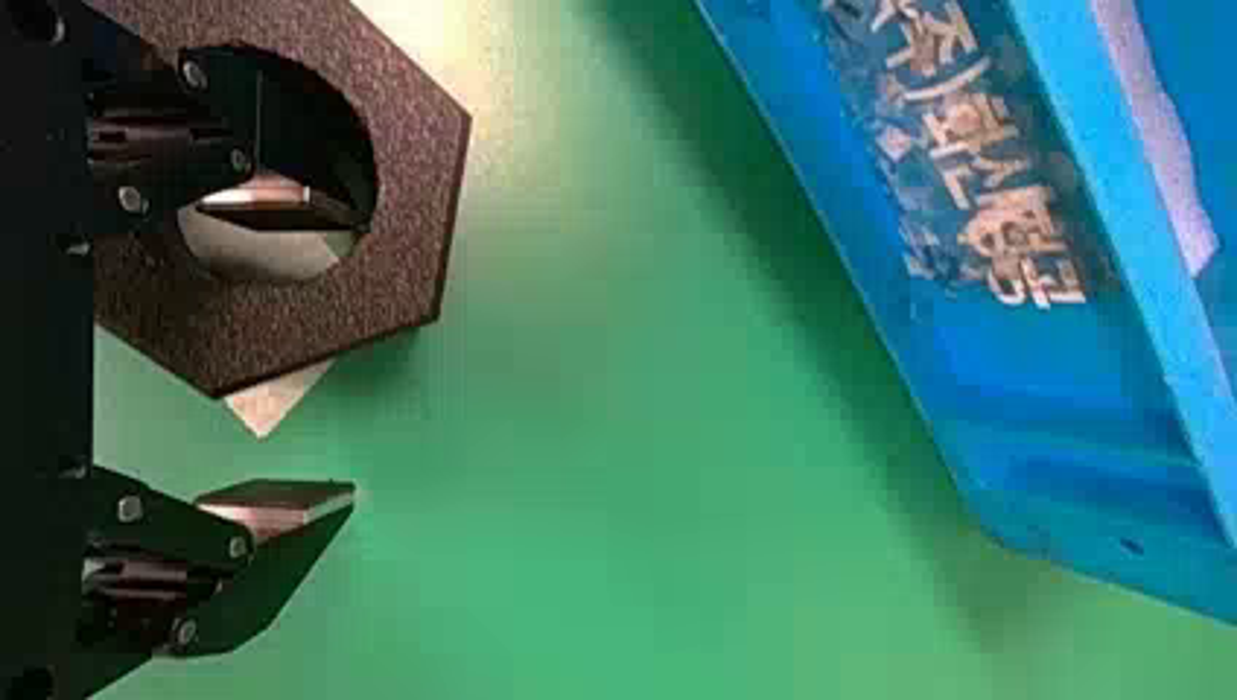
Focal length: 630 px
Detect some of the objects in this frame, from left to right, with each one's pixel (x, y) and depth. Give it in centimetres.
white foam piece: [261, 409]; 18.1 cm
blue plastic crate: [1031, 205]; 18.4 cm
white foam piece: [1165, 147]; 30.6 cm

